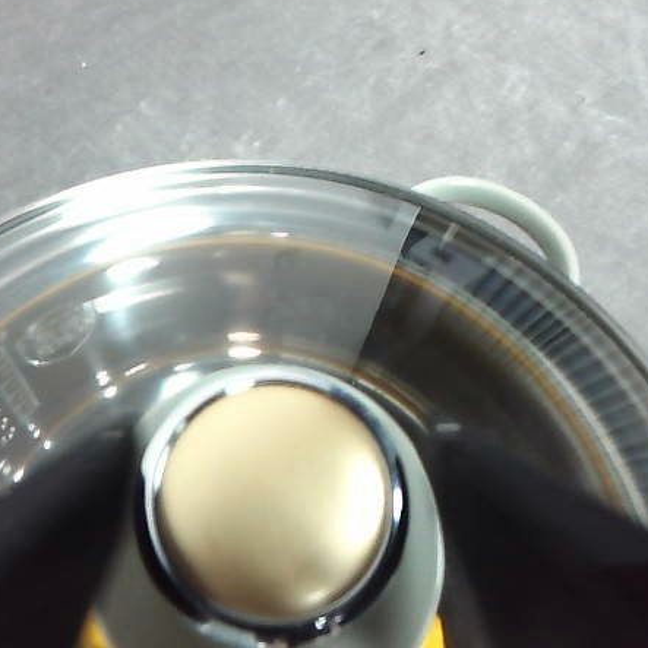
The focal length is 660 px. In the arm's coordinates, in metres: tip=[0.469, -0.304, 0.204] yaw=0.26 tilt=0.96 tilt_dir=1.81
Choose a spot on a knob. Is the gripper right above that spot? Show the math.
Knob: pixel (278, 502)
Where the gripper would land: (281, 432)
Gap right in the image ≈ -0.001 m
Gap up in the image ≈ -0.018 m
Image right, in the arm's axes = (cos(yaw), sin(yaw)) = (cos(0.26), sin(0.26)) = (0.966, 0.257)
Image up, in the arm's axes = (-sin(yaw), cos(yaw)) = (-0.257, 0.966)
Move = gap right × image right + gap up × image up = -0.001 × (0.966, 0.257) + (-0.018) × (-0.257, 0.966) = (0.004, -0.018) m
New position = tip + move = (0.469, -0.304) + (0.004, -0.018) = (0.473, -0.322) m
Length of the move = √(0.004² + (-0.018)²) = 0.018 m
Lined up (within 0.02 m)? 0.018 < 0.02, so yes
